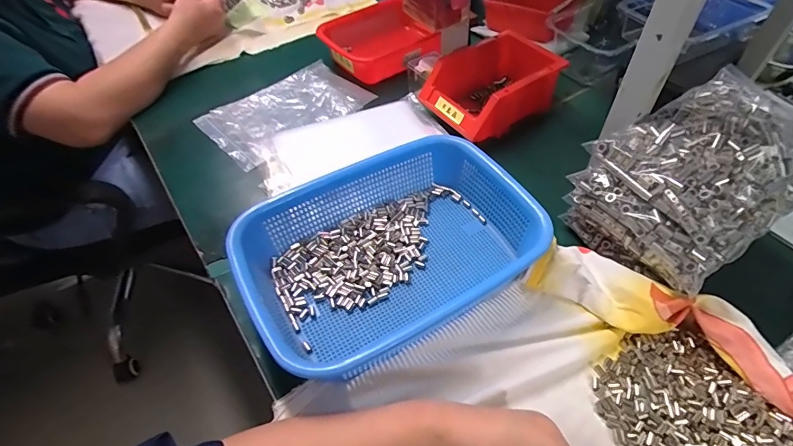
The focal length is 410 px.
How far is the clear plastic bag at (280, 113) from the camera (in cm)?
61.7
